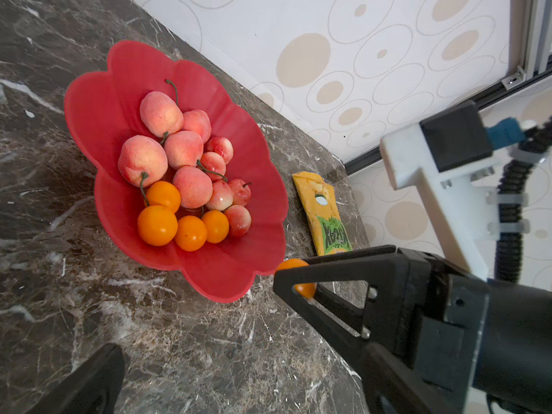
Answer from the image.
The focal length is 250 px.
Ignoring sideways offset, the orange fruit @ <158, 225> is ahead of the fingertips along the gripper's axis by 11 cm.
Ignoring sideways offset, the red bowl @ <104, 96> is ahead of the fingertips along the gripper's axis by 16 cm.
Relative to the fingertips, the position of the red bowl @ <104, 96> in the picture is higher.
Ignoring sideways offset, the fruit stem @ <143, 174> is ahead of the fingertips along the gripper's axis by 14 cm.
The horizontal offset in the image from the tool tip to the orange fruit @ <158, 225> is 7 cm left.
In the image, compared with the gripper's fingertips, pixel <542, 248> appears higher.
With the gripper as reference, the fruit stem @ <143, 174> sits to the left.
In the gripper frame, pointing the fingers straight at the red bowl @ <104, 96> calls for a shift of 11 cm left and 8 cm up.
